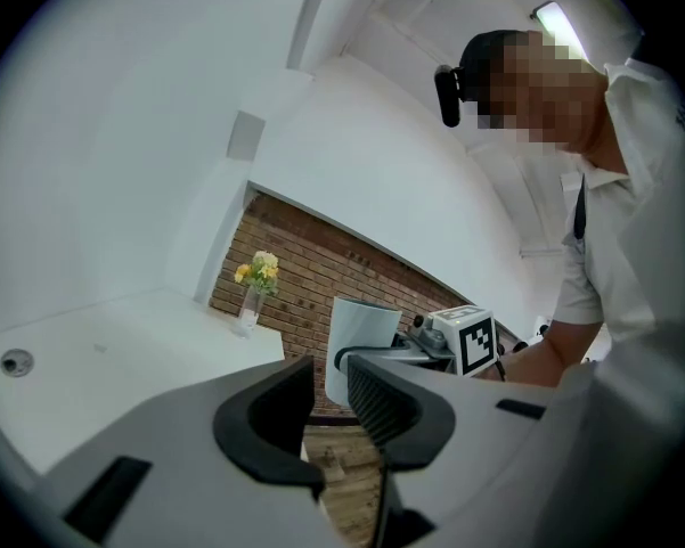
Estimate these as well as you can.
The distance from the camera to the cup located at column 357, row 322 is 16.5cm.
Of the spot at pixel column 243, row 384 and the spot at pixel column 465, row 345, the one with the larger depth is the spot at pixel column 465, row 345.
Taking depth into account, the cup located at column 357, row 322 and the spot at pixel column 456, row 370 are 12.3cm apart.
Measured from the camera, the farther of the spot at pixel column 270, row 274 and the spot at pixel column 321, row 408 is the spot at pixel column 321, row 408.
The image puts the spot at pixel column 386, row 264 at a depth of 126.1cm.
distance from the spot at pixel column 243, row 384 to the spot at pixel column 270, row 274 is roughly 55.6cm
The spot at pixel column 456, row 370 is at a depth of 15.3cm.
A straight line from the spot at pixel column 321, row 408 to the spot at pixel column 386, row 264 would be 120.3cm long.
